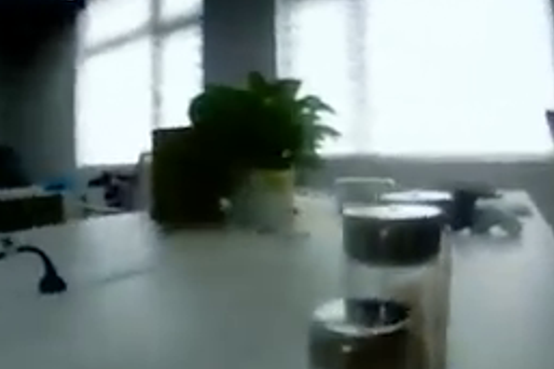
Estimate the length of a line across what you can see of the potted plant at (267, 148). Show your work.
True span ≈ 29.9 cm
Edges: (219, 169), (326, 123)
Span in pixels = √((326 - 219)² + (169 - 123)²) = 116 px
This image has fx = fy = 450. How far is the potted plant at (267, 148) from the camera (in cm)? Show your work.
Distance from the camera = focal length × true span / span in pixels = 450 × 29.9 / 116 = 116.0 cm
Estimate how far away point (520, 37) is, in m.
2.21
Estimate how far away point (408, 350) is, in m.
0.17
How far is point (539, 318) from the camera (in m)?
0.39
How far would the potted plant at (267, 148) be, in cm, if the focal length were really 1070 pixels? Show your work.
Distance from the camera = focal length × true span / span in pixels = 1070 × 29.9 / 116 = 275.8 cm
